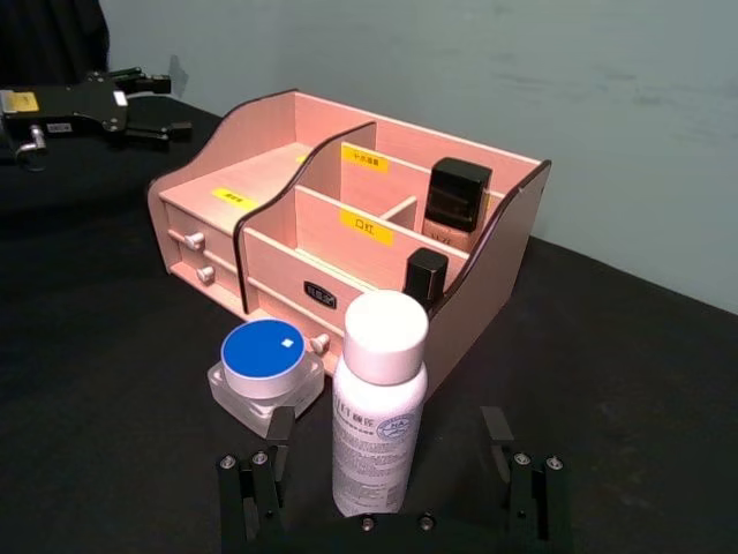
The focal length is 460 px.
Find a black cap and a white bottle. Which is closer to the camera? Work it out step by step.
Black cap: pixel (459, 181), depth ≈ 30.4 cm
White bottle: pixel (381, 380), depth ≈ 18.8 cm
Comparison: 18.8 < 30.4
Closer: white bottle
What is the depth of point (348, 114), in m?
0.443
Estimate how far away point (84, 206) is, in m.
0.532
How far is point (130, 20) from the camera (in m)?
0.850
